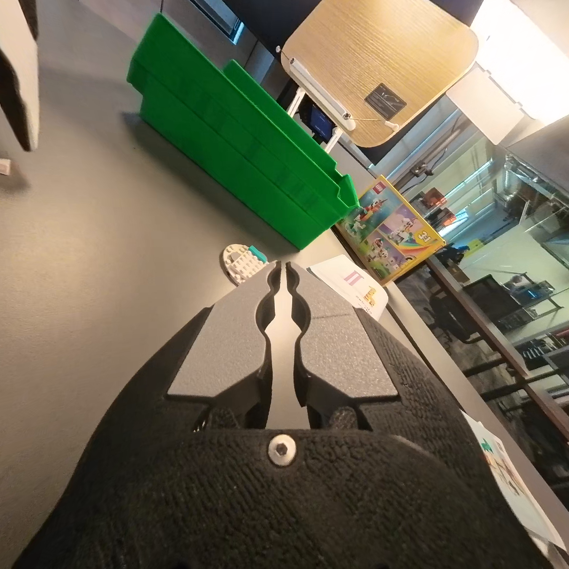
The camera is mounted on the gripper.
Q1. Is it more than 100 cm from the camera to point column 558, row 189? Yes or no?
A1. Yes

Q2. How far away does point column 366, row 389 sit from the point where this was shot in cm? Tell me briefly.
A2. Depth: 6.6 cm.

Q3. What's the distance between point column 54, row 47 and point column 366, row 389 in cm? Tell me briefly.
A3. Close to 45.3 cm.

Q4. How far is point column 407, row 393 from where the picture was taken in cm? Tell me briefly.
A4. Somewhere near 6.5 cm.

Q5. Checking: how far is point column 54, row 47 from my camera right now in cm? Answer in a sentence.
A5. The camera is 26.7 cm from point column 54, row 47.

Q6. Give me the depth of point column 205, row 51. Give it in cm. Tell me briefly.
A6. Roughly 216.1 cm.

Q7. distance camera point column 305, row 45
Give it in cm. Answer in a sentence.
A7. It's 50.5 cm away.

